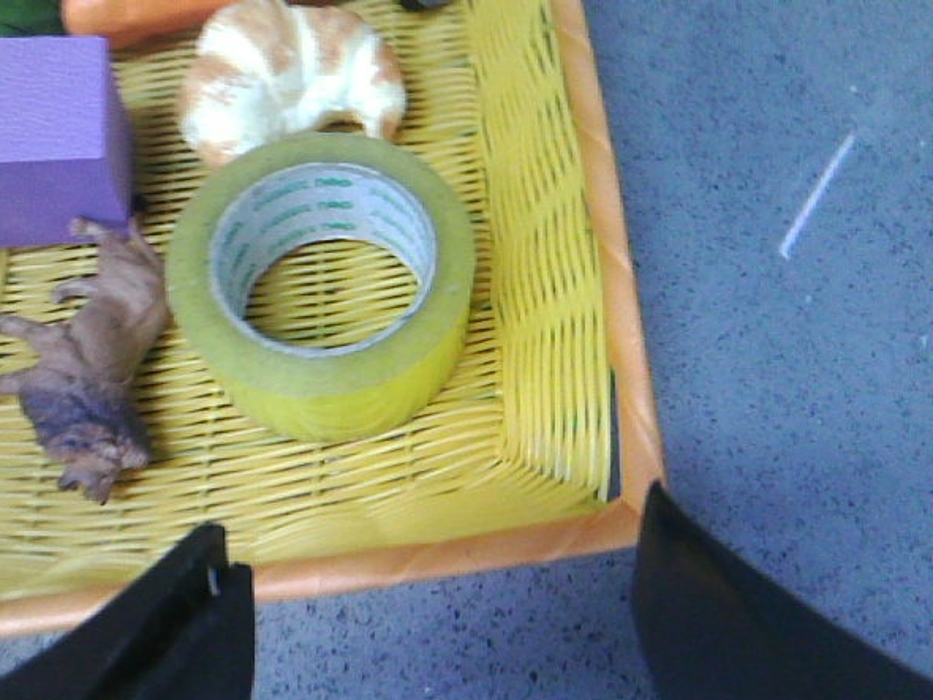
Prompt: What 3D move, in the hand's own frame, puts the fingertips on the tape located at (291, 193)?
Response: Left: 56mm, then up: 25mm, then forward: 215mm

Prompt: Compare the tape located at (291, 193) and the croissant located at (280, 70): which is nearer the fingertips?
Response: The tape

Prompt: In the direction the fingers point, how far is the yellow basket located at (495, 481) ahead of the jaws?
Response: 154mm

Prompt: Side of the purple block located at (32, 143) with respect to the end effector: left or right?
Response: Left

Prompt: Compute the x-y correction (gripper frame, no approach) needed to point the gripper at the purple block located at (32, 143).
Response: Left: 151mm, then up: 44mm

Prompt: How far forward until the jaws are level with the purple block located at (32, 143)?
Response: 207mm

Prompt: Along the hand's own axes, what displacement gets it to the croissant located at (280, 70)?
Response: Left: 66mm, then up: 70mm, then forward: 261mm

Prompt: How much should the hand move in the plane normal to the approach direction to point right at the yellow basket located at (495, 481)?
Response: Right: 23mm, then down: 70mm

